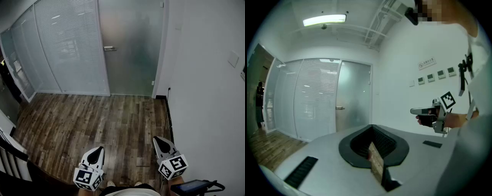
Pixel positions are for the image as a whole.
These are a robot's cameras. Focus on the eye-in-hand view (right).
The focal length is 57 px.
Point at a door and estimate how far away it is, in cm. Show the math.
Pixel: (356, 99)
Edges: (336, 95), (369, 96)
Size in pixels = √((369 − 336)² + (96 − 95)²) = 33 px
Physical size ≈ 79.4 cm
Depth = focal length × physical size ÷ size in pixels = 57 × 79.4 ÷ 33 = 137.1 cm
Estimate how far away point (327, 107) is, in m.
1.13
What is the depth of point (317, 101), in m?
1.05
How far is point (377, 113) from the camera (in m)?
1.46
